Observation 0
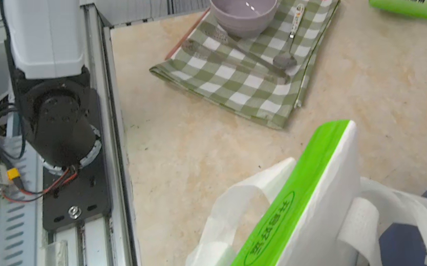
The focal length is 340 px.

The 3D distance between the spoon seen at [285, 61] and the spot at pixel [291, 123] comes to 0.10 m.
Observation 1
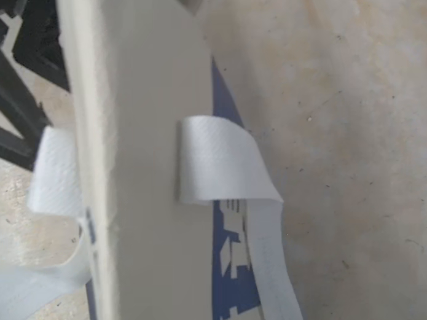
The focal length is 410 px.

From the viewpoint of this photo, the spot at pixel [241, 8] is 0.39 m away.
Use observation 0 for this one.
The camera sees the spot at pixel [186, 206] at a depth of 0.45 m.
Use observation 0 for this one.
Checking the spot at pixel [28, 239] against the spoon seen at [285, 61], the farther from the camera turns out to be the spoon seen at [285, 61].
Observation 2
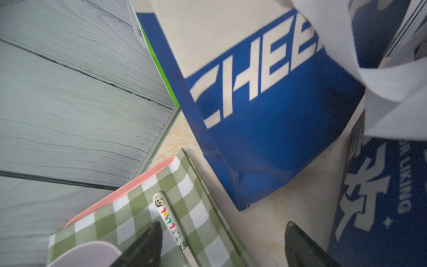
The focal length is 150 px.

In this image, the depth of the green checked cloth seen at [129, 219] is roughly 0.20 m.
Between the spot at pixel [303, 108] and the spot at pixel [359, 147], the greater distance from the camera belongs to the spot at pixel [359, 147].
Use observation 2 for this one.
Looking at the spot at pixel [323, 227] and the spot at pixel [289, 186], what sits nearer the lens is the spot at pixel [323, 227].
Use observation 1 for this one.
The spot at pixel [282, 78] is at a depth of 0.38 m.
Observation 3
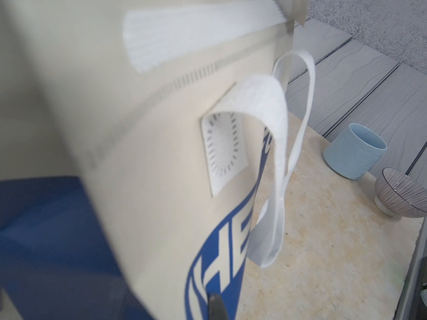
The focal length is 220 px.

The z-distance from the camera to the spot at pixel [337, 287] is 0.31 m.
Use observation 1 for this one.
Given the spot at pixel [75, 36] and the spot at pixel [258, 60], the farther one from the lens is the spot at pixel [258, 60].
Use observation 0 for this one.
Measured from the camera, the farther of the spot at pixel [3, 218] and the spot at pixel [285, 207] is the spot at pixel [3, 218].
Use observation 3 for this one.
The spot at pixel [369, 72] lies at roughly 0.59 m from the camera.
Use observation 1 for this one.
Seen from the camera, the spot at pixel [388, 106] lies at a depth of 0.37 m.
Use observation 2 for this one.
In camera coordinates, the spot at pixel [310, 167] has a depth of 0.19 m.
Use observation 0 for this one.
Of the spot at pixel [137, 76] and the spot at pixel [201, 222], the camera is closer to the spot at pixel [201, 222].
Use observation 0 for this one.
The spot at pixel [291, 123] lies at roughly 0.48 m from the camera.
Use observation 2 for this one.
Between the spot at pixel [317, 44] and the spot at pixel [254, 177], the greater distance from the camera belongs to the spot at pixel [254, 177].
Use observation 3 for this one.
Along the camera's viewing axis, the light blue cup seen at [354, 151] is 0.49 m out.
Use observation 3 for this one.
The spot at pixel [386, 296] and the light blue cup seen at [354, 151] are 0.27 m apart.
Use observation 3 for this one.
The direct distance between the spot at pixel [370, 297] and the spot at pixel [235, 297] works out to 0.34 m.
